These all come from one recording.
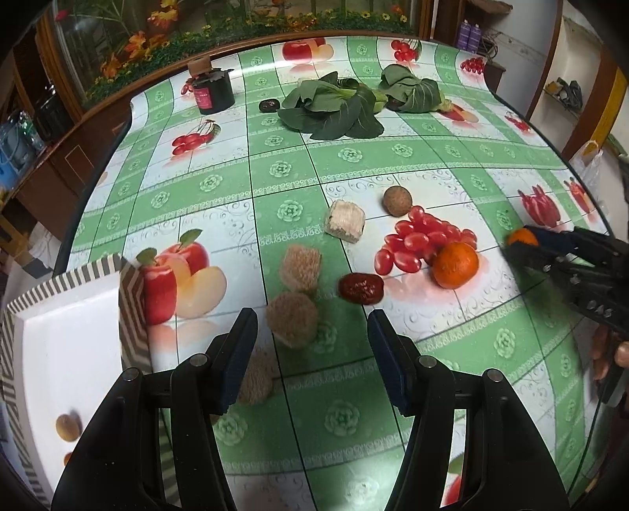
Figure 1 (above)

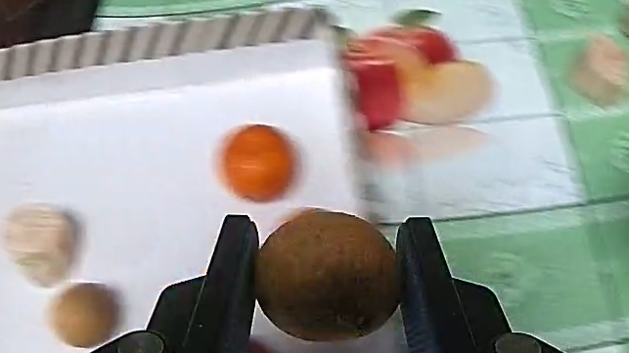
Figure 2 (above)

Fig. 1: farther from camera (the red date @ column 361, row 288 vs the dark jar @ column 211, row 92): the dark jar
